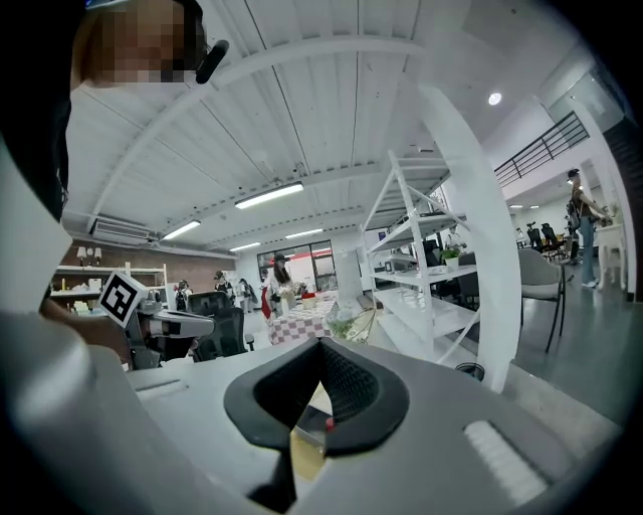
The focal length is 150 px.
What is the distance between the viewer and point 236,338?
3.554 ft

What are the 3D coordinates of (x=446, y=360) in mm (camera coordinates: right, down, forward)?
(1141, 901, 1000)

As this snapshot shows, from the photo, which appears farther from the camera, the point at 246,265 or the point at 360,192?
the point at 246,265

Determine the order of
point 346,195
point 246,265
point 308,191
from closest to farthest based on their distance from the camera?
1. point 308,191
2. point 346,195
3. point 246,265

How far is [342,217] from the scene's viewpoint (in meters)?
4.33

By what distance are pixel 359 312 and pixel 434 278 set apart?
326.8cm

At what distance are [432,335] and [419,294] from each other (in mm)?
1369

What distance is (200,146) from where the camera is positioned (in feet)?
4.20

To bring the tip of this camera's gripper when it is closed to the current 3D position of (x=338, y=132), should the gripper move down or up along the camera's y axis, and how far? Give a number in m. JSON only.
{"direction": "up", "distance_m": 1.735}

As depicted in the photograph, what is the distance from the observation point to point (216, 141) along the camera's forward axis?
131.0 centimetres

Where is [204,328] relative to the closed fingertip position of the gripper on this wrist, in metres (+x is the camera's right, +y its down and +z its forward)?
(-0.187, 0.057, 0.096)

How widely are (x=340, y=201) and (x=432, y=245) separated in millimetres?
2488

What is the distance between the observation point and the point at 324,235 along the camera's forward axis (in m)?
4.79

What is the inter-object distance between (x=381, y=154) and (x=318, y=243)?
10.301ft

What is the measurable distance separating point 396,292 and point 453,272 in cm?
171.9

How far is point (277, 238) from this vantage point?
15.115ft

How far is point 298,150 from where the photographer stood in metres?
1.84

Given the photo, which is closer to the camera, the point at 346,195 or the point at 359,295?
the point at 346,195

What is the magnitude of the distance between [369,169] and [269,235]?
3357 millimetres

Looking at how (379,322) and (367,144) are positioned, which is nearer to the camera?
(367,144)

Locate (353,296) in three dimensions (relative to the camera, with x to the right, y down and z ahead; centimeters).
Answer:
(112.2, 122.4, 527.4)

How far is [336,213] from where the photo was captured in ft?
14.16

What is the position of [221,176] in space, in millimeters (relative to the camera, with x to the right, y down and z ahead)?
(-1571, -1341, 1940)

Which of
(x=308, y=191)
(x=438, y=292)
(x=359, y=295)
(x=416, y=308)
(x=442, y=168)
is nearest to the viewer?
(x=442, y=168)

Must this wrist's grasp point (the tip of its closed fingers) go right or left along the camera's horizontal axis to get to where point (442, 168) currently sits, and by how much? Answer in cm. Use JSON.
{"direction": "right", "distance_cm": 101.9}

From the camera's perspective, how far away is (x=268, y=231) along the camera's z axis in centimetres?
445.1

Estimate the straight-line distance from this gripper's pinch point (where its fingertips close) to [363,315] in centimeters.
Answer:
382.6
